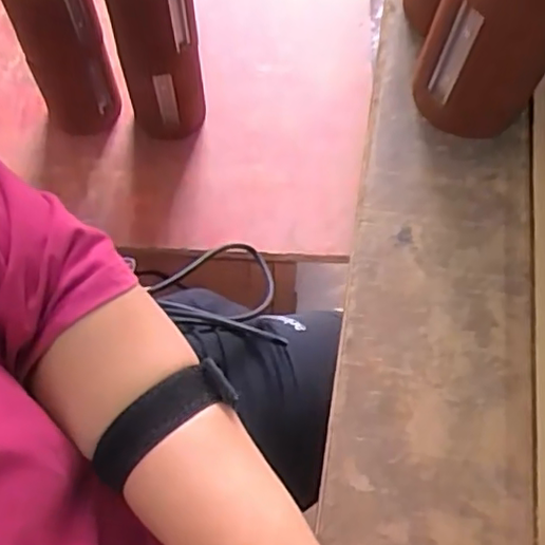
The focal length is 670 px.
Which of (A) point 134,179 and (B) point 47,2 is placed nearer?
(B) point 47,2

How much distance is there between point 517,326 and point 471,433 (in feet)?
0.254

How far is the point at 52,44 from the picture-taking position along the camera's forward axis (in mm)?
654

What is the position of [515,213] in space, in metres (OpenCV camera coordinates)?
(0.166, -0.040, 0.457)

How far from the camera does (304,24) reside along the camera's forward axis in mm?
833

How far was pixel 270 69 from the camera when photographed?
2.656 ft

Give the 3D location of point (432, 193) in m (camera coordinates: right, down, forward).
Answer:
(0.109, -0.053, 0.457)

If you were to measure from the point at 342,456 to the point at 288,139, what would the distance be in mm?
460

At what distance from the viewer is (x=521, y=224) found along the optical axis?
1.490ft

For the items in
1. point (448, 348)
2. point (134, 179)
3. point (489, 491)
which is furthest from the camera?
point (134, 179)

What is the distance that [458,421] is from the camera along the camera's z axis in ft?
1.287

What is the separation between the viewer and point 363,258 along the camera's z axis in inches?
17.22

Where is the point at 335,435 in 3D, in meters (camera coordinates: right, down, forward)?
(0.037, 0.096, 0.388)

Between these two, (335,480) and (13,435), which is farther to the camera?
(335,480)

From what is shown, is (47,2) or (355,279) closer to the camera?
(355,279)

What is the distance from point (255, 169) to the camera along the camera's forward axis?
2.449ft

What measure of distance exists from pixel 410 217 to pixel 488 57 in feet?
0.353

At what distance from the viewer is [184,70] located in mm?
682

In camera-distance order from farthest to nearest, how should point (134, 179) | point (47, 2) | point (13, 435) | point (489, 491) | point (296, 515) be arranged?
1. point (134, 179)
2. point (47, 2)
3. point (489, 491)
4. point (296, 515)
5. point (13, 435)

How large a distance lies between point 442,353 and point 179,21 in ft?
1.322

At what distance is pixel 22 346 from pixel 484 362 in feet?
0.882

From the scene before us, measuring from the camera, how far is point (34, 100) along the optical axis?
0.780m

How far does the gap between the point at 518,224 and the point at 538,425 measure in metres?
0.139
